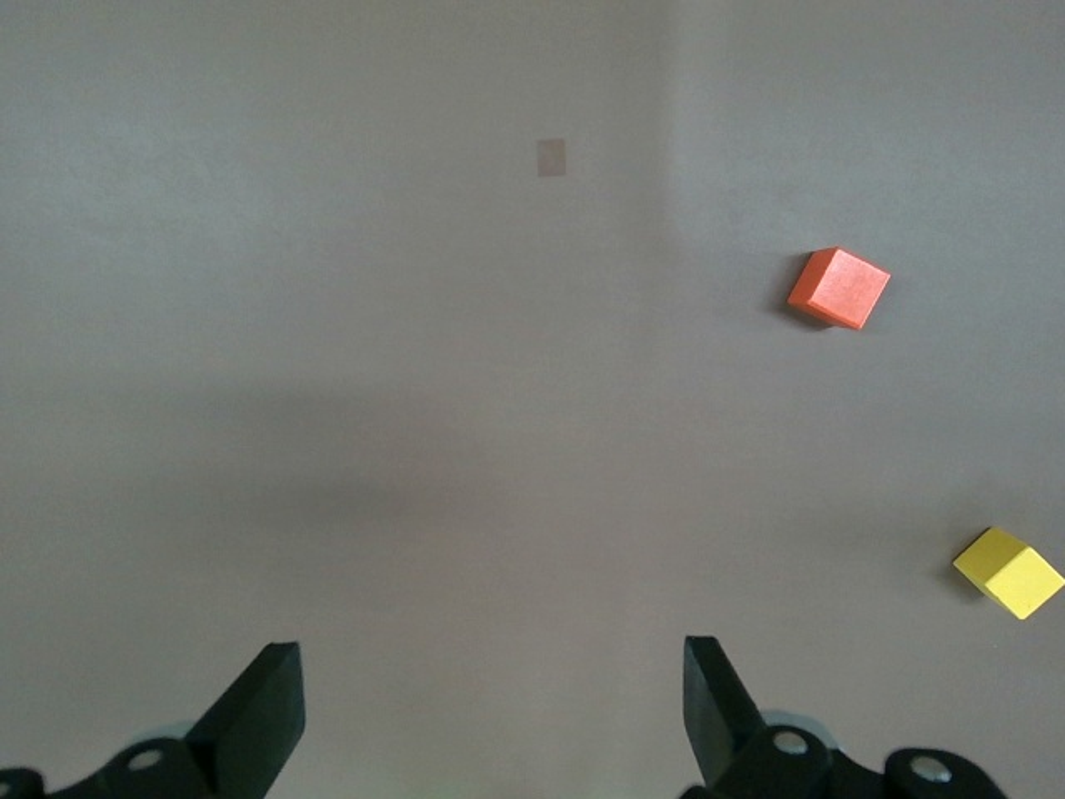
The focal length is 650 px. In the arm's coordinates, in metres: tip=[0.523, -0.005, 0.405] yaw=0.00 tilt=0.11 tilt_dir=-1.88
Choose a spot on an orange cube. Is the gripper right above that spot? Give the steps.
Orange cube: at (836, 288)
Going straight down, the gripper lands at: (541, 387)
Offset right in the picture ≈ 0.234 m
Offset up in the picture ≈ 0.082 m
Picture right, in the arm's axes = (cos(yaw), sin(yaw)) = (cos(0.00), sin(0.00)) = (1.000, 0.000)
Picture up, in the arm's axes = (-sin(yaw), cos(yaw)) = (0.000, 1.000)
Move = offset right * picture right + offset up * picture up = 0.234 * (1.000, 0.000) + 0.082 * (0.000, 1.000) = (0.234, 0.082) m
Target = tip + move = (0.523, -0.005) + (0.234, 0.082) = (0.757, 0.077) m
Length of the move = sqrt(0.234^2 + 0.082^2) = 0.248 m
Lined up (within 0.02 m)? 0.248 >= 0.02, so no
